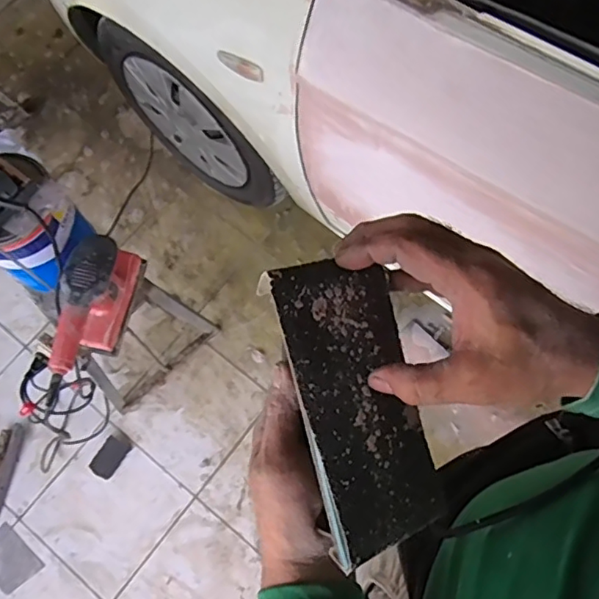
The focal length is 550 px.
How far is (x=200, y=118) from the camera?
129.3cm

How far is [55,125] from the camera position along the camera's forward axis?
1818mm

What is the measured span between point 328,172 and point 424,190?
0.225 metres

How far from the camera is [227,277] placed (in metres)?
1.589

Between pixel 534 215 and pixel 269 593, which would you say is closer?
pixel 269 593

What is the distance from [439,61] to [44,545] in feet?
4.545

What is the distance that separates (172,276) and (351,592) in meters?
1.328

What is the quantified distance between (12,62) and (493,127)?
1.852m

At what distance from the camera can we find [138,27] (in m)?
1.022

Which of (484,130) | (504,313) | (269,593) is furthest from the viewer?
(484,130)

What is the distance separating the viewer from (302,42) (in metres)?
0.781

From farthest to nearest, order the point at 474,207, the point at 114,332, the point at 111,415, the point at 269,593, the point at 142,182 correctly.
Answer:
the point at 142,182
the point at 111,415
the point at 114,332
the point at 474,207
the point at 269,593

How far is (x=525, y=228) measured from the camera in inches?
29.00

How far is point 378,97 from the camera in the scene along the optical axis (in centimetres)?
75.0

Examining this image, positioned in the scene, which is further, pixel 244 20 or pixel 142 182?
pixel 142 182

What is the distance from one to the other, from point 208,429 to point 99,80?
133.5cm

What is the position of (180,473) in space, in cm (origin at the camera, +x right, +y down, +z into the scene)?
(-30.1, 43.8, 139.7)

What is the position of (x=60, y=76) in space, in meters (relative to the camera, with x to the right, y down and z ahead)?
(-0.840, -0.783, 1.944)

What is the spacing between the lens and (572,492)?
1.135ft

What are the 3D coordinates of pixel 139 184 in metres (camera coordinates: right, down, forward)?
(-0.497, -0.356, 1.713)

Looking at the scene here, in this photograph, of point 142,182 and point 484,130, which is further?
point 142,182

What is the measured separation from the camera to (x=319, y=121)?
34.84 inches

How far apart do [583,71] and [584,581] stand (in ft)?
1.616
